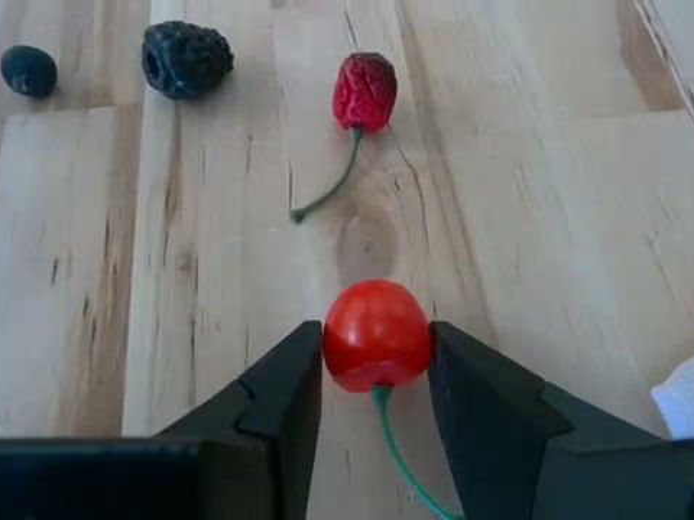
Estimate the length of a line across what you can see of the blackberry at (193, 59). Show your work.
Physical span: about 2.7 cm
Edge pixels: (142, 59), (233, 59)
Span in the image = 233 - 142 = 91 px
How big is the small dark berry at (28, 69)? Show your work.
Physical span: about 1.5 cm
Edge pixels: (22, 93), (34, 46)
Span in the image = sqrt((34 - 22)^2 + (93 - 46)^2) = 49 px
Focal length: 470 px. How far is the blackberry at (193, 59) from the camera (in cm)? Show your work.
Distance from the camera = focal length * physical span / span in the image = 470 * 2.7 / 91 = 13.9 cm
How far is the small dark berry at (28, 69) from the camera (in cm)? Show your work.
Distance from the camera = focal length * physical span / span in the image = 470 * 1.5 / 49 = 14.4 cm
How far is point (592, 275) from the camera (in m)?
0.130
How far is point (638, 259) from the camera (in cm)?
13.2
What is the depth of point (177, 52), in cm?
13.6
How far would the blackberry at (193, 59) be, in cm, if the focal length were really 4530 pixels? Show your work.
Distance from the camera = focal length * physical span / span in the image = 4530 * 2.7 / 91 = 134.4 cm
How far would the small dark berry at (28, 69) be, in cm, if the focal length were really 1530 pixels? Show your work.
Distance from the camera = focal length * physical span / span in the image = 1530 * 1.5 / 49 = 46.8 cm
